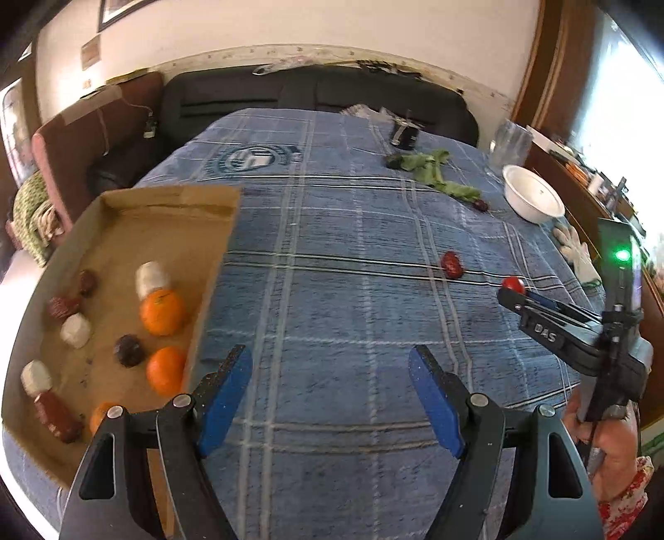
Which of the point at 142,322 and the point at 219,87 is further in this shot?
the point at 219,87

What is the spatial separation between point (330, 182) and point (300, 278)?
0.167m

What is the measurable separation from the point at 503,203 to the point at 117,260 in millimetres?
581

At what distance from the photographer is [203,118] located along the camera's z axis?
1.076 m

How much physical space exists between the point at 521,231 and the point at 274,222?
364 millimetres

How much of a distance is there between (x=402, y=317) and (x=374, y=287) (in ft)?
0.125

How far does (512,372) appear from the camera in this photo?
182 mm

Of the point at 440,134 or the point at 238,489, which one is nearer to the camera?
the point at 238,489

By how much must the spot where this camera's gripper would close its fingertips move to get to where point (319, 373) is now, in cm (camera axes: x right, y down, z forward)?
(-0.8, 3.2, 4.3)

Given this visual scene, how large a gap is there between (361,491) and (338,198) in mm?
298

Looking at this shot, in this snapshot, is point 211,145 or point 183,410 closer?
point 183,410

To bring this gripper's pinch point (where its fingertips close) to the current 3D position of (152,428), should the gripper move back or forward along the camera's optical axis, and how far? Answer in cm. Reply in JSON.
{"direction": "back", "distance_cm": 7.3}

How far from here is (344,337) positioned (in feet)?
0.637

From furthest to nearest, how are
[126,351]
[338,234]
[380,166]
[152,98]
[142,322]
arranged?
[152,98] > [380,166] > [338,234] > [142,322] > [126,351]

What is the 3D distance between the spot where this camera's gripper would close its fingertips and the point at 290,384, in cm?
5.8

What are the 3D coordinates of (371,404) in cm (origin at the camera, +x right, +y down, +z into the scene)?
(2.8, 8.7, 16.2)

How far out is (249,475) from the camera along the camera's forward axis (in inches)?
4.70

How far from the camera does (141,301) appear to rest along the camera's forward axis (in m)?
0.178

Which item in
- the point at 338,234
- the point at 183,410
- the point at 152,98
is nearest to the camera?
the point at 183,410

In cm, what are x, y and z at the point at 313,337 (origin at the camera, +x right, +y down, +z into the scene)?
(-1.3, 4.4, 19.1)

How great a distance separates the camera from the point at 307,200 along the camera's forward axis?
11.69 inches

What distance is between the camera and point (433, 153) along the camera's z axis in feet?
1.453

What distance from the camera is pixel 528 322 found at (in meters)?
0.142

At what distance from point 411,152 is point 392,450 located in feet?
1.659

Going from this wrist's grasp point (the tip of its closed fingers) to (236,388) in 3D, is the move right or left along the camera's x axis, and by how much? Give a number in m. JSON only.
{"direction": "left", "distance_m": 0.038}

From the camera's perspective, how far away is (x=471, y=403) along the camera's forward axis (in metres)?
0.069

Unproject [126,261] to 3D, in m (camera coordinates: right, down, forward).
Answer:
(-0.209, -0.018, 0.198)
